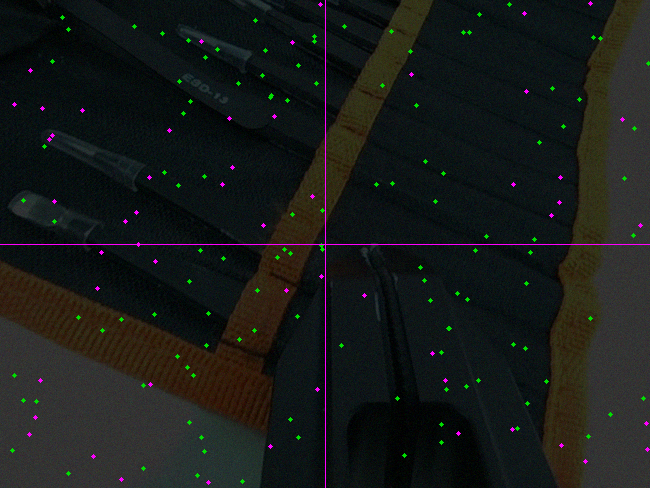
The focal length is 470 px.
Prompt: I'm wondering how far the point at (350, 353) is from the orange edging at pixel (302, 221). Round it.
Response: ~0.05m

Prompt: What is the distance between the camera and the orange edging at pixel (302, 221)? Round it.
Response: ~0.11m

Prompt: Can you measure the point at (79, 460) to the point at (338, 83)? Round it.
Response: ~0.11m

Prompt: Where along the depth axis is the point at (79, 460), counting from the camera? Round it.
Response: ~0.09m

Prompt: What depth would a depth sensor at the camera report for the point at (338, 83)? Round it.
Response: ~0.13m

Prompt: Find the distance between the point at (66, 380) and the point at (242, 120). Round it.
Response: ~0.07m

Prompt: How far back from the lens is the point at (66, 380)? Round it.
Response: ~0.09m

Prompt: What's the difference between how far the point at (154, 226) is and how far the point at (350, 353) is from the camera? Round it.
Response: ~0.04m

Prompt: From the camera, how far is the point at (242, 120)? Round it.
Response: ~0.12m

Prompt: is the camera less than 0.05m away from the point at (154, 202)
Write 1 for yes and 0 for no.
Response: 0

